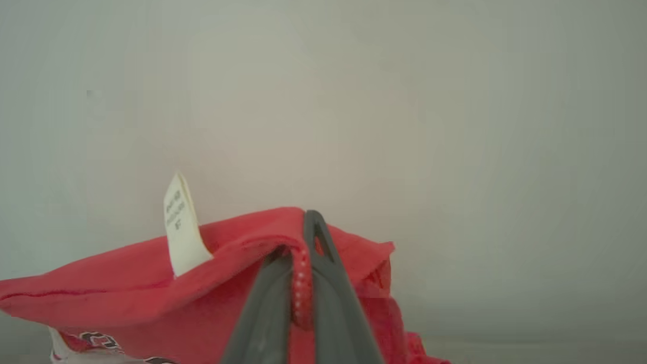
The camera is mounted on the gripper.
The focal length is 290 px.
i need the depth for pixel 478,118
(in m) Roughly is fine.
0.24 metres
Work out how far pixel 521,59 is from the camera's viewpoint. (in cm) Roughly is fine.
23 centimetres
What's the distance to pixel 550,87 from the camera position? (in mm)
231 millimetres
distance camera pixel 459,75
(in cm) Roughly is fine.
24 centimetres
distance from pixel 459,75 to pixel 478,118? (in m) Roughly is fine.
0.04 metres
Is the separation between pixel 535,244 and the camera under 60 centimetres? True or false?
true
